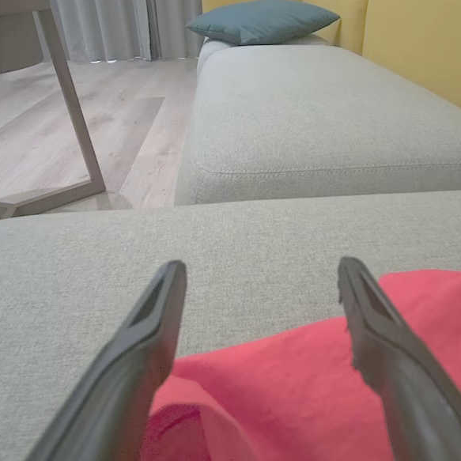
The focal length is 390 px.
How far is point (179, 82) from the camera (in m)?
2.562
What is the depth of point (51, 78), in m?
2.737
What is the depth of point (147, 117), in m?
1.906
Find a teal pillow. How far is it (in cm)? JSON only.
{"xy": [265, 21], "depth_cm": 148.1}
